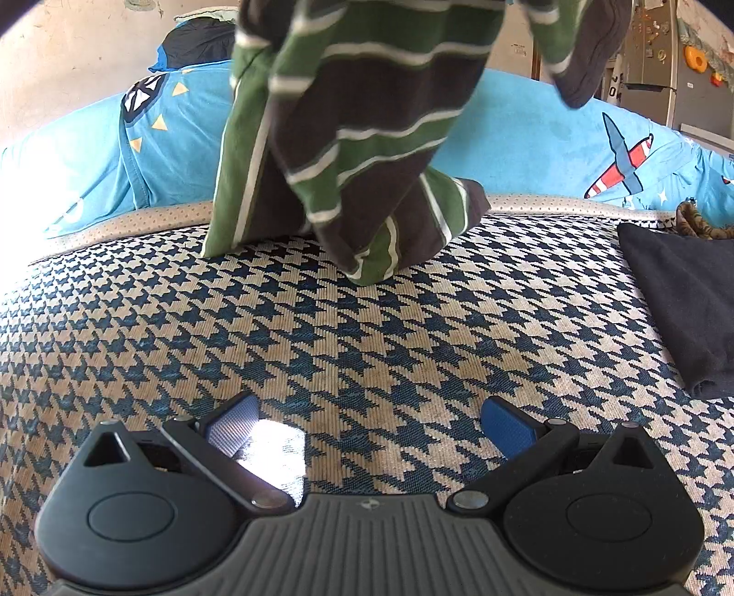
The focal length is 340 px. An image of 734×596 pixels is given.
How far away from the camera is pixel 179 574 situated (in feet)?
0.111

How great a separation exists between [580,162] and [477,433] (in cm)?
40.2

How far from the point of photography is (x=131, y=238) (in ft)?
0.932

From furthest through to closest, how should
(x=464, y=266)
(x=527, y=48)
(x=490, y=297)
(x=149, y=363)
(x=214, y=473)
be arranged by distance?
1. (x=527, y=48)
2. (x=464, y=266)
3. (x=490, y=297)
4. (x=149, y=363)
5. (x=214, y=473)

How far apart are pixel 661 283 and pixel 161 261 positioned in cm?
41.4

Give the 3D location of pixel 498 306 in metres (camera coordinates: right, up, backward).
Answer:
(0.081, 0.007, -0.204)

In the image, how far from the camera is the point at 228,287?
21.4 centimetres

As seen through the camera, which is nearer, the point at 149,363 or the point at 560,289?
the point at 149,363

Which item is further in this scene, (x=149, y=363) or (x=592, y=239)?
(x=592, y=239)

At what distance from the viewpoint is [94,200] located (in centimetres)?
29.1

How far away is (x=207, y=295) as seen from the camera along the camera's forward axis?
0.680ft

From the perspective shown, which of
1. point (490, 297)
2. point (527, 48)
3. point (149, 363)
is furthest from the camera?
point (527, 48)

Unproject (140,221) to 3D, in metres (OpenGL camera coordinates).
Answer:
(-0.244, 0.104, -0.296)

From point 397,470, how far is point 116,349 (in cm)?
17.7

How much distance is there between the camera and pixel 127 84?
0.809 m

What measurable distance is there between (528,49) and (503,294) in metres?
3.986

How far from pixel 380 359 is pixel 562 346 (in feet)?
0.352

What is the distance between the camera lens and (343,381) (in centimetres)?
15.8

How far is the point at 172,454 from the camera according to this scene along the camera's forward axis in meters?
0.073

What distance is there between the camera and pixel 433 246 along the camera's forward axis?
0.243 metres

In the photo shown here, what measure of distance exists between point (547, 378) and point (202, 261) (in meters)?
0.249

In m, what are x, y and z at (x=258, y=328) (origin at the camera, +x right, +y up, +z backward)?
(-0.062, -0.006, -0.185)

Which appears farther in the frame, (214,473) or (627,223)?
(627,223)
